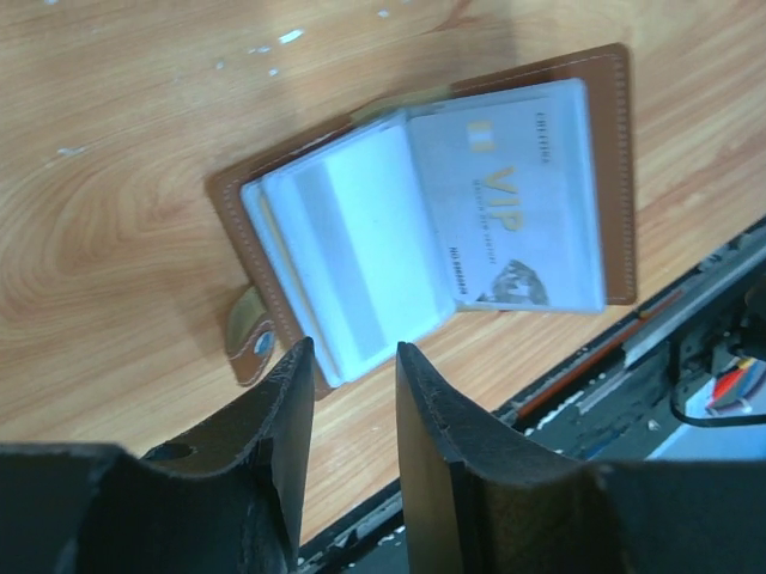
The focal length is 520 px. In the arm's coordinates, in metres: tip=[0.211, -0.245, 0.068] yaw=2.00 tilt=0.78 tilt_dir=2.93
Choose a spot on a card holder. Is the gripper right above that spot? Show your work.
Card holder: pixel (599, 65)
Spot straight below the gripper: (278, 299)
Offset right in the image ≈ 0.079 m
Offset up in the image ≈ 0.083 m
Image right, in the arm's axes = (cos(yaw), sin(yaw)) = (cos(2.00), sin(2.00)) = (-0.416, 0.909)
Image up, in the arm's axes = (-sin(yaw), cos(yaw)) = (-0.909, -0.416)
Move = offset right * image right + offset up * image up = 0.079 * (-0.416, 0.909) + 0.083 * (-0.909, -0.416) = (-0.108, 0.037) m
Target = tip + move = (0.211, -0.245) + (-0.108, 0.037) = (0.103, -0.208) m
Distance to move = sqrt((-0.108)^2 + 0.037^2) = 0.114 m
Lined up (within 0.02 m)? 0.114 >= 0.02, so no
